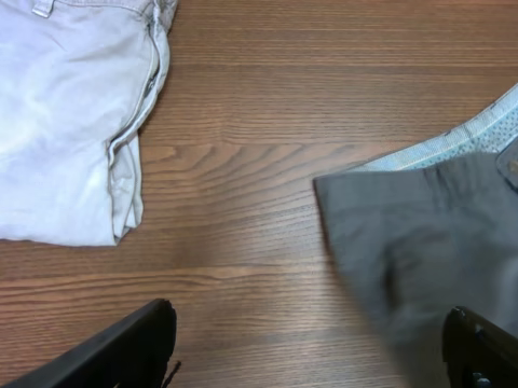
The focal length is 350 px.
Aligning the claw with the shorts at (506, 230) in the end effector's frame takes 21.7 cm to the right and 13.5 cm down.
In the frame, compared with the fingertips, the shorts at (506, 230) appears higher.
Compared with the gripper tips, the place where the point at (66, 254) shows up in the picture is higher.
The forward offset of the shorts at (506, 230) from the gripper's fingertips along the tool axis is 26.2 cm.
